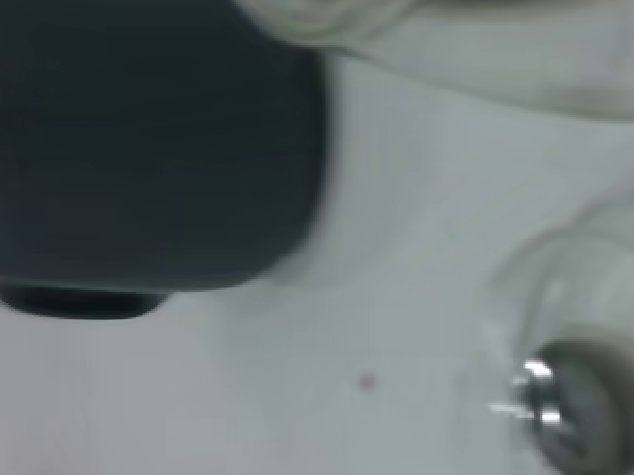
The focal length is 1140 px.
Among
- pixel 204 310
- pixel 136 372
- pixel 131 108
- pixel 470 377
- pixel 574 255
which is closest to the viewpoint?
pixel 574 255

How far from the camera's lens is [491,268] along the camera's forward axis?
24.1 cm

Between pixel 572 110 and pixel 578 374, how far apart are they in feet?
0.16

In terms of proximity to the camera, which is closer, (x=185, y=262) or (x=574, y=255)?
(x=574, y=255)

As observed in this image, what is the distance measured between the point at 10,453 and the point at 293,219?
19.41 inches

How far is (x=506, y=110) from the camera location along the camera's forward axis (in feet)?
0.77

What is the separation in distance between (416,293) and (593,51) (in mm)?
82

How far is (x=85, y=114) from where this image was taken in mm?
274

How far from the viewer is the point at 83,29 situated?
0.28 metres

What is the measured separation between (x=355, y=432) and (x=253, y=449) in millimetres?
74

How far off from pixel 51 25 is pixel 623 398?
15.8 centimetres

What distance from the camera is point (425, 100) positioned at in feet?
0.86

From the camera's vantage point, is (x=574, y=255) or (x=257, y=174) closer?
(x=574, y=255)

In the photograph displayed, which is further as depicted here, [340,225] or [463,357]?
[340,225]

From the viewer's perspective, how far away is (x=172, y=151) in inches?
11.21

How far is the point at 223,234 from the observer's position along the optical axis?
302 millimetres

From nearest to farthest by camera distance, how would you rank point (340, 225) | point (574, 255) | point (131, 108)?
point (574, 255) < point (131, 108) < point (340, 225)

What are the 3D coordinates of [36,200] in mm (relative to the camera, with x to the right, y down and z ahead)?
(-65, -8, 274)

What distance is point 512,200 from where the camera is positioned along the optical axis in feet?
0.77

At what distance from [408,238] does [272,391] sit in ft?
0.32

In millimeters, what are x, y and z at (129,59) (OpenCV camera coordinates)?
(-44, -42, 280)

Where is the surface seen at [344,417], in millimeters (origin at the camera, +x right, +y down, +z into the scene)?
(7, 48, 307)

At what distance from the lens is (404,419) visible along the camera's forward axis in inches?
10.90
